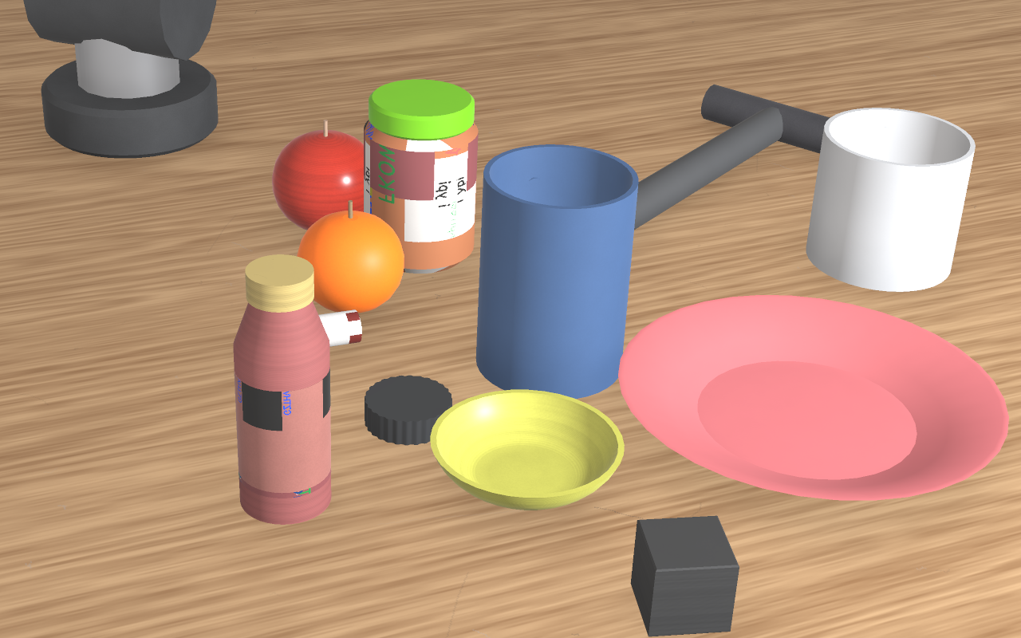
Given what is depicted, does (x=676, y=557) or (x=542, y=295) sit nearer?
(x=676, y=557)

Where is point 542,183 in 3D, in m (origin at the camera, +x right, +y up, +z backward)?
(0.018, 0.074, -0.889)

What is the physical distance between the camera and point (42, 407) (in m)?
0.84

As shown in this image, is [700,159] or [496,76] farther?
[496,76]

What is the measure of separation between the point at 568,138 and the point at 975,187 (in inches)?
11.28

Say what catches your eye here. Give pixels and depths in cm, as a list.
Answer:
- bottle (282, 395): 72.7 cm
- cap (405, 408): 82.7 cm

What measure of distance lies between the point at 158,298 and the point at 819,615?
1.410 feet

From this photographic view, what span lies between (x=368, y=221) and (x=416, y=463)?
0.17 m

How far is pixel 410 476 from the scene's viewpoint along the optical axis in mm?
800

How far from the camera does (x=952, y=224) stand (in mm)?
985

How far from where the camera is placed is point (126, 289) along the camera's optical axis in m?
0.95

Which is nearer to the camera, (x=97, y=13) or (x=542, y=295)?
(x=542, y=295)

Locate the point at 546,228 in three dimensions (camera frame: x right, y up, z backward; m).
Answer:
(0.018, 0.045, -0.818)

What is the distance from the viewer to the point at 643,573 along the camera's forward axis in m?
0.71

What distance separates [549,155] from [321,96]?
387 millimetres

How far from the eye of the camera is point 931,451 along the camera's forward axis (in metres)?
0.82

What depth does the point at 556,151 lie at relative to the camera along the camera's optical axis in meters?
0.88

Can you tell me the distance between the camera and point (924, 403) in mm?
867
